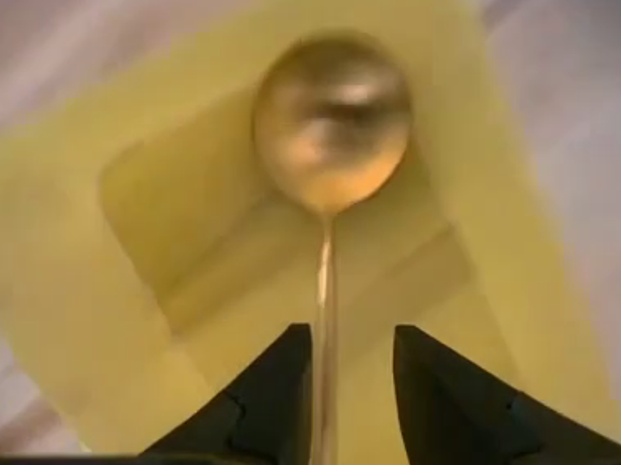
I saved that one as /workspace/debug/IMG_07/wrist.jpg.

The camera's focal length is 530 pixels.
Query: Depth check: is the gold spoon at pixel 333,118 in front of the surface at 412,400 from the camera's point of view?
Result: No
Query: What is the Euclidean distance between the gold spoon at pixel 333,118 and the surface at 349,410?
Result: 11.3 centimeters
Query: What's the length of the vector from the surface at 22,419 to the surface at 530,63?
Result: 22.6 centimeters
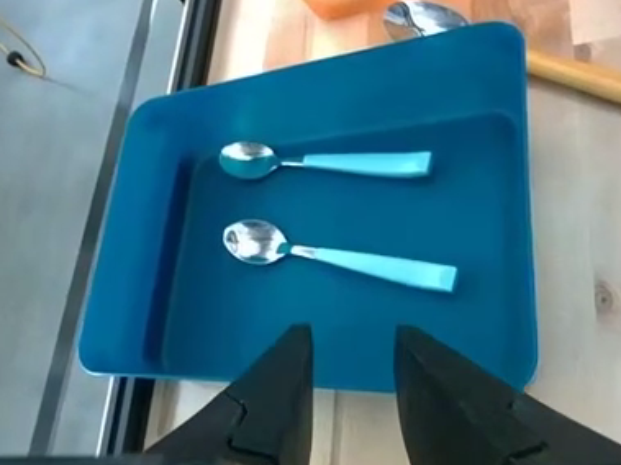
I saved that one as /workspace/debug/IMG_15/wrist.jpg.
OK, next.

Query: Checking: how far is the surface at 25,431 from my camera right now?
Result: 153.5 centimeters
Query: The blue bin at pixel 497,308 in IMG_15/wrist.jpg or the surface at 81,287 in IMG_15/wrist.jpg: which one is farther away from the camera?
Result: The surface at 81,287 in IMG_15/wrist.jpg
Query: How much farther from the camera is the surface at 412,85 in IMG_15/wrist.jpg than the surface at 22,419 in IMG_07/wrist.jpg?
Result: 11.5 centimeters
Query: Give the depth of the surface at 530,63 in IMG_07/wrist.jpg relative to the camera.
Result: 17.7 centimeters
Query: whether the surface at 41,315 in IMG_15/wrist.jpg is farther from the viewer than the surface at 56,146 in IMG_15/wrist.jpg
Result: No
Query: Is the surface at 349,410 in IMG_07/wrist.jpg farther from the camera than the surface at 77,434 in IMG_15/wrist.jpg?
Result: No
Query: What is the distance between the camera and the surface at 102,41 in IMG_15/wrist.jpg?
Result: 205.8 centimeters
